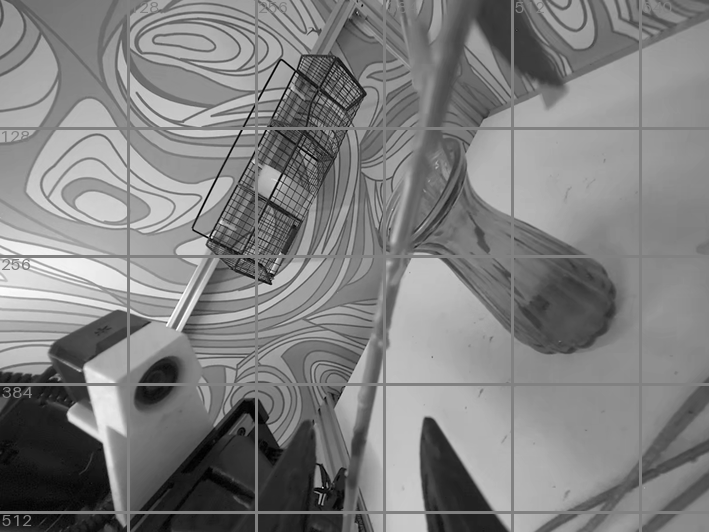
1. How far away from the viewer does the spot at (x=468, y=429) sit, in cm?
It's 35.0 centimetres away.
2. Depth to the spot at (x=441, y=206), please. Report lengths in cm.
20.5 centimetres from the camera.
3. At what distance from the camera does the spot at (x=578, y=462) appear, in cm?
It's roughly 24.5 centimetres from the lens.
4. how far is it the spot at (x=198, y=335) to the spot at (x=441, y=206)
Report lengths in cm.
Somewhere around 61.5 centimetres.
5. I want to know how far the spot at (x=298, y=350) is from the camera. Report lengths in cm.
About 70.4 centimetres from the camera.
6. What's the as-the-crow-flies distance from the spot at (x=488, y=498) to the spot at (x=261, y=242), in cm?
~54.1 centimetres
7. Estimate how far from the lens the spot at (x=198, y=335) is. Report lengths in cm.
Approximately 64.3 centimetres.
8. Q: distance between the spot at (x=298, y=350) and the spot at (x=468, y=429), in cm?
Best guess: 44.4 centimetres.
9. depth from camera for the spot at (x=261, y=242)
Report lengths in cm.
It's 63.0 centimetres away.
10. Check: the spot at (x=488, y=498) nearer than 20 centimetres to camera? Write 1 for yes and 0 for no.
0
